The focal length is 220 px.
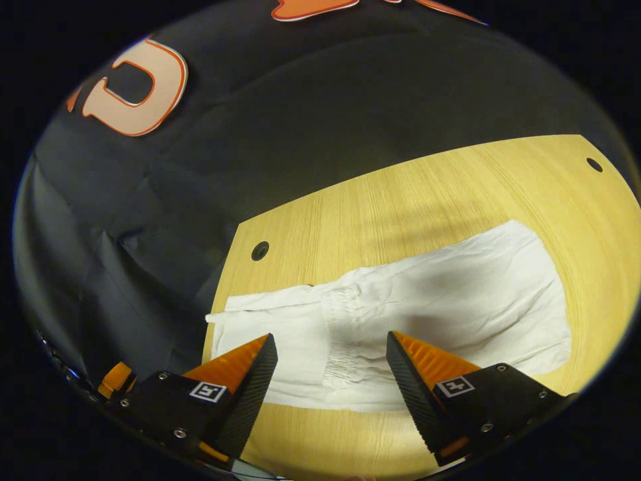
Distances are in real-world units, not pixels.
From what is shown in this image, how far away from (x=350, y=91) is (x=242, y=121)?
0.19 meters

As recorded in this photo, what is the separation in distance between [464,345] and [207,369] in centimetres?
22.3

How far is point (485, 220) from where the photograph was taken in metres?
0.25

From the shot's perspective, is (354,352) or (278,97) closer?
(354,352)

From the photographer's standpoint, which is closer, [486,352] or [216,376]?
[216,376]

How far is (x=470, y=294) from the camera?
0.19m

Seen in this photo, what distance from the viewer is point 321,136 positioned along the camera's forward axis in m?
0.35

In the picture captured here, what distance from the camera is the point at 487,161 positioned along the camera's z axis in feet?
1.00

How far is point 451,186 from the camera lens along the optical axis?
32.5cm

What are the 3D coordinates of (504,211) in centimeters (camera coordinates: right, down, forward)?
(28.8, -5.5, 24.1)

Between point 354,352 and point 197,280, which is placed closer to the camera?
point 354,352

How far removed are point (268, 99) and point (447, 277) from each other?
396 mm

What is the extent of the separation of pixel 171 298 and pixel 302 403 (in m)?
0.54

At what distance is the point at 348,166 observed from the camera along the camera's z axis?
43.5cm

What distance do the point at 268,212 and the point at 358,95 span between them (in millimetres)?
419

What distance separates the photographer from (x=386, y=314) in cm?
23.1

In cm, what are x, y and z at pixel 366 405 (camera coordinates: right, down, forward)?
(5.4, 22.1, 17.7)

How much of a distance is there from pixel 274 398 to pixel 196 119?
1.841 feet

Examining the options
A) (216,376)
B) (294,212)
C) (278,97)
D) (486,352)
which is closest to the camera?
(216,376)

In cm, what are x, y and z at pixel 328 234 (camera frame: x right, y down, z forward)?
(1.6, -1.2, 41.3)

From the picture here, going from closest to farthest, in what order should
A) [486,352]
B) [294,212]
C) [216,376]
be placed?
1. [216,376]
2. [486,352]
3. [294,212]

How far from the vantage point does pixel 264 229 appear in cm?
54.9

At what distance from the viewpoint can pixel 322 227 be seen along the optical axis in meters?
0.43
